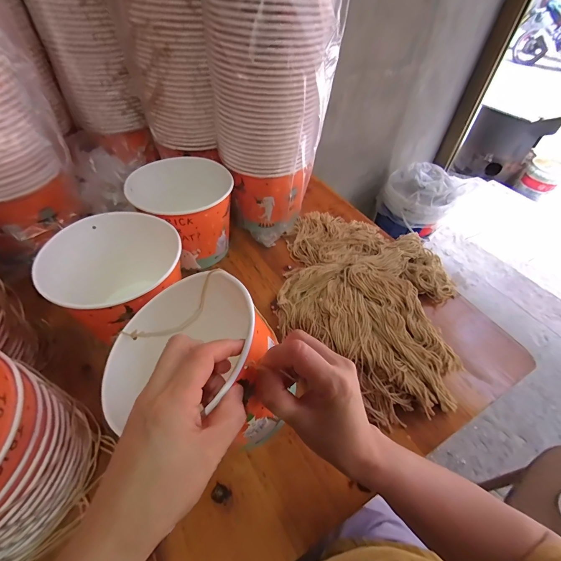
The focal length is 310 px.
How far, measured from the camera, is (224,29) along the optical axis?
0.389 metres

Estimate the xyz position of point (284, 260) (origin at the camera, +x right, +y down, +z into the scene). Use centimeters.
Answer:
(0.7, -3.7, 57.7)

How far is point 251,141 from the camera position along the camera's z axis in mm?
482

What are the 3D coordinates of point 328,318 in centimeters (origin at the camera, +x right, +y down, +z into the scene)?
(6.9, 5.5, 44.0)

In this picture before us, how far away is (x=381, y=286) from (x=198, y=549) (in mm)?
377

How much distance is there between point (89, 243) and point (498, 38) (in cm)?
163.1

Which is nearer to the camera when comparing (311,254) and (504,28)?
(311,254)

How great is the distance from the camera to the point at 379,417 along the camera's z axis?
0.376m

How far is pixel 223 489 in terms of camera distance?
0.335 m

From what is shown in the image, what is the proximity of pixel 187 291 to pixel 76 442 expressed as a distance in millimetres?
197

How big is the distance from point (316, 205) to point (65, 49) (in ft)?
1.683

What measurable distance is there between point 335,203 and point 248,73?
34.0 centimetres

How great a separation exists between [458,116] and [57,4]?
63.96 inches

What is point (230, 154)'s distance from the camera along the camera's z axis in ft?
1.671

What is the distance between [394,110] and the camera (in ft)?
4.009

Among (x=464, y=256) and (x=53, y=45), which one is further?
(x=464, y=256)

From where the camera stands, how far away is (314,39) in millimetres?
396

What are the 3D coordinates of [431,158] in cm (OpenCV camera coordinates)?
(78.8, -63.7, 159.7)

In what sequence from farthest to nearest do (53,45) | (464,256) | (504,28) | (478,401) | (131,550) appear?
1. (464,256)
2. (504,28)
3. (53,45)
4. (478,401)
5. (131,550)

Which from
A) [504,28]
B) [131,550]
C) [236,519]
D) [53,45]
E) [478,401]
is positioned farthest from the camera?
[504,28]

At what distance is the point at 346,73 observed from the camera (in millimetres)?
956

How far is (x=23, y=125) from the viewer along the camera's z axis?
1.329ft

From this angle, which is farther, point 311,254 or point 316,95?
point 311,254
